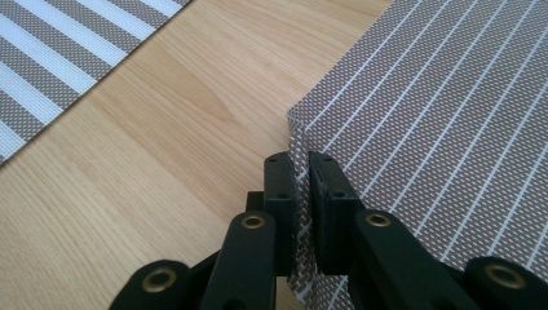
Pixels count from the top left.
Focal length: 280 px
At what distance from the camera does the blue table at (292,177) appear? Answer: Blue table not visible.
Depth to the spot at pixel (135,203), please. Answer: 127 mm.
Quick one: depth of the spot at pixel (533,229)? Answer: 93 mm.
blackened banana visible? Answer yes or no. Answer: No.
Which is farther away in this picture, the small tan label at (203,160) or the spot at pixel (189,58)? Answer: Not in view.
